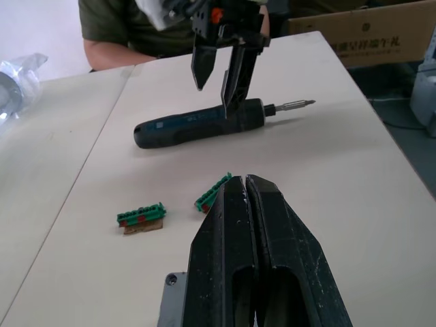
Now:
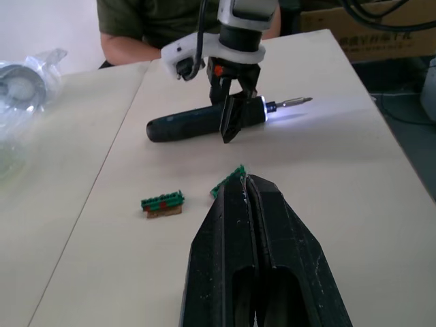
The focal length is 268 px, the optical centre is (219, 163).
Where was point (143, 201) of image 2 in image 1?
[119, 216]
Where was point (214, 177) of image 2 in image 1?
[201, 186]
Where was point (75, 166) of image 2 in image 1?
[48, 177]
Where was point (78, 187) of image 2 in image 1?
[50, 200]
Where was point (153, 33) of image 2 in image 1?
[138, 38]
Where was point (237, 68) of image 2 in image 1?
moved
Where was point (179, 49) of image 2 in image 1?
moved
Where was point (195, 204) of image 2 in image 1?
[178, 218]
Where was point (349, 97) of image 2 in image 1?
[344, 97]
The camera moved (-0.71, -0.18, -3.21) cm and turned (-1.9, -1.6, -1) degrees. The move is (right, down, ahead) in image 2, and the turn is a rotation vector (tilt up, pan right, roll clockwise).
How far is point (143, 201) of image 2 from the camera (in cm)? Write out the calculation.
Match in image 1: (119, 216)
Lens distortion: small
With the camera's turn undone = (119, 216) rotated by (1.9, 1.6, 1) degrees = (127, 205)
Disparity in x = 127 - 143 = -16 px
Pixels from centre = 127 - 219 = -92 px
Depth = (focal length × move right - pixels from centre × move ahead) / disparity = (268 × (-0.71) - (-92) × (-3.21)) / (-16) = (-190.28 - 295.32) / (-16) = -485.6 / (-16) = 30.4 cm
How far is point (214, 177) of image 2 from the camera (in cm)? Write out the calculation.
Match in image 1: (201, 186)
Lens distortion: small
With the camera's turn undone = (201, 186) rotated by (1.9, 1.6, 1) degrees = (208, 177)
Disparity in x = 208 - 214 = -6 px, too small to triangulate
Estimated depth ≈ 33.1 cm
